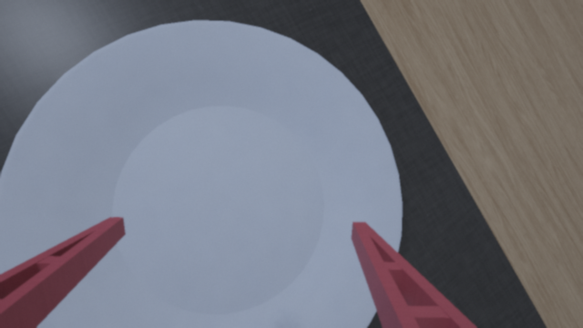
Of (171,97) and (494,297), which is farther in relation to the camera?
(494,297)

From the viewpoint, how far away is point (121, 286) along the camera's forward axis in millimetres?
207

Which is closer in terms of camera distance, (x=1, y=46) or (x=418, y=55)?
(x=1, y=46)

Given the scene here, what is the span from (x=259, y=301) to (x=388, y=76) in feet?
0.700

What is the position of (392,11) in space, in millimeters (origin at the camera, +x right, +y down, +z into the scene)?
(427, -647, 1333)

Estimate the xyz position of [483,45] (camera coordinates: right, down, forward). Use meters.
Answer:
(0.869, -0.539, 1.425)

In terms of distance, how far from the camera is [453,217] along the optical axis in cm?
27.7

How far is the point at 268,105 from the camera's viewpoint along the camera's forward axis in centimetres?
24.3

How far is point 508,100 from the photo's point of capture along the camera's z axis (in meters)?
1.427

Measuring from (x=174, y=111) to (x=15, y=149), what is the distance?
93 millimetres

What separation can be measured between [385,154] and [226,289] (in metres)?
0.154

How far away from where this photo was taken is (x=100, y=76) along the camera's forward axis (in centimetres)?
20.4

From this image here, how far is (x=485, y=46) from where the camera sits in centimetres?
142.8

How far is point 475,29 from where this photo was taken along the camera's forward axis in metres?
1.423

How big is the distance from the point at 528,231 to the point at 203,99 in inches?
64.16

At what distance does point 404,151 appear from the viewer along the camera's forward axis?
0.895 ft

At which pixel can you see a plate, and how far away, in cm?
[204,182], 22.9 cm

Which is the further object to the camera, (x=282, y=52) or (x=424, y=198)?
(x=424, y=198)
